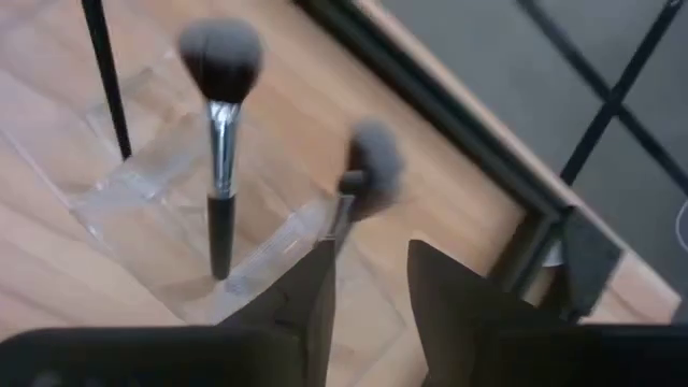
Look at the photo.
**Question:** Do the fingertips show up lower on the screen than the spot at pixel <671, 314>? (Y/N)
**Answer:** N.

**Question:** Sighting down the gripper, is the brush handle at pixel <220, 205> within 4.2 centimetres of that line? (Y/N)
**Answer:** N

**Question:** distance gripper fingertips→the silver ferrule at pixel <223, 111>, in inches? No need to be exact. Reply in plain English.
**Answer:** The silver ferrule at pixel <223, 111> is located 3 inches from the end effector's fingertips.

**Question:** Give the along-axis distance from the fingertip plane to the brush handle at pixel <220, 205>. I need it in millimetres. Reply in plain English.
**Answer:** The axial distance from the jaws to the brush handle at pixel <220, 205> is 48 millimetres.

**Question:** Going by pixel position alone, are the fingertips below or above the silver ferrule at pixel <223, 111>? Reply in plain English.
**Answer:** In the photo, the fingertips are below the silver ferrule at pixel <223, 111>.

